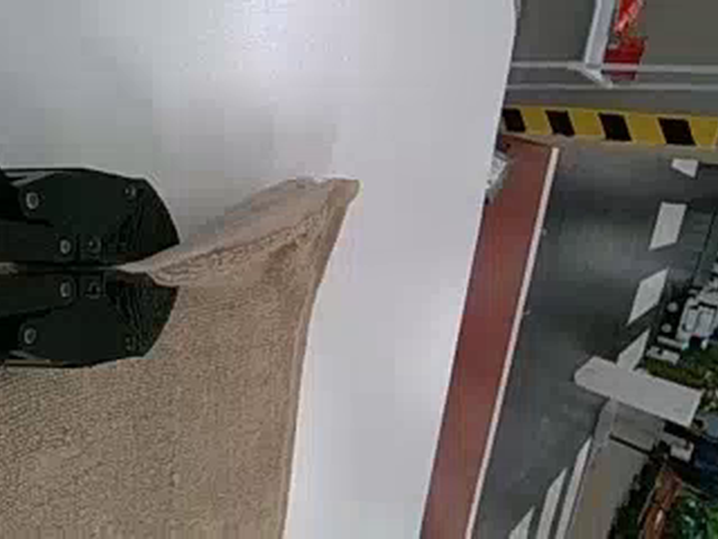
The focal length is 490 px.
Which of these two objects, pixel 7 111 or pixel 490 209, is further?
pixel 490 209

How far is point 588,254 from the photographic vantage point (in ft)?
12.740

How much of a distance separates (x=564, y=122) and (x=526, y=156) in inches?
26.67

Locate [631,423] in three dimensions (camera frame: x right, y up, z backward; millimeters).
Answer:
(3459, -1955, -6272)

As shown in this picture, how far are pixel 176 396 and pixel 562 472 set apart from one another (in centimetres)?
558.6

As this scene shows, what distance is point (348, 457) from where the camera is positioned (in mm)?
366

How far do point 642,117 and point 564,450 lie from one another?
409.1 cm

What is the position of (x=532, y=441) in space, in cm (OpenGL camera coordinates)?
(138.7, -137.5, -393.3)

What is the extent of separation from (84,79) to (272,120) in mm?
88

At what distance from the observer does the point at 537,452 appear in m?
4.118

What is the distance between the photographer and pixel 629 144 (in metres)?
1.752

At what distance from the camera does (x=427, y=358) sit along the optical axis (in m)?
0.419

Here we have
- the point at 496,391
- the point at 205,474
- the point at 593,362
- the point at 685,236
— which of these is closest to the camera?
the point at 205,474

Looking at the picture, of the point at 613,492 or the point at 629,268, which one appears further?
the point at 613,492

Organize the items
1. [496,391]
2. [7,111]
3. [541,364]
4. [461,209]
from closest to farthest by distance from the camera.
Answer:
[7,111] < [461,209] < [496,391] < [541,364]

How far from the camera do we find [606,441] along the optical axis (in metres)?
6.068

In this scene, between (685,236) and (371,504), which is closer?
(371,504)

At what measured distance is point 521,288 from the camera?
9.443 ft

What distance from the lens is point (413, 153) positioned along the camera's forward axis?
33.0 cm

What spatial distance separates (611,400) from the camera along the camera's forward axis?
5.884 metres

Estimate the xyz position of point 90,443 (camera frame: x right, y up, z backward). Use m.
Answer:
(-0.115, -0.075, -0.203)

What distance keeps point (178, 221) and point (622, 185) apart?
15.078ft

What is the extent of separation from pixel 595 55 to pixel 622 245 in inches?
145.89
